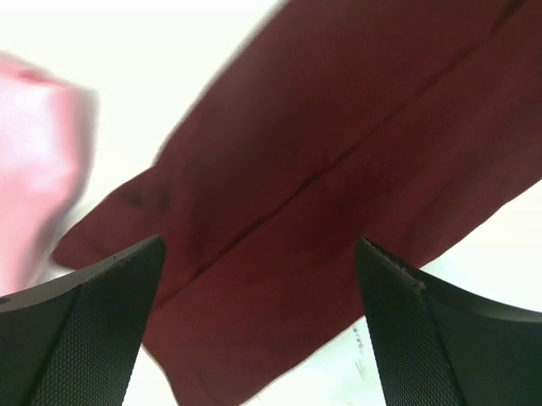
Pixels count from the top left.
Q: Now determine: the surface at (303,292) or the surface at (137,336), which is farther from the camera?
A: The farther one is the surface at (303,292).
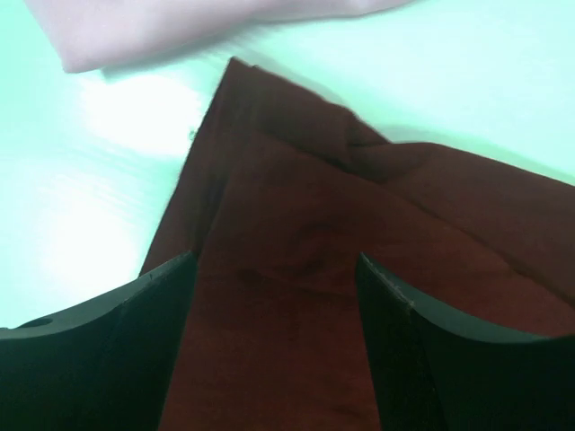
Q: Now determine: the surface at (268,409) or the surface at (359,197), which is farther from the camera?
A: The farther one is the surface at (268,409).
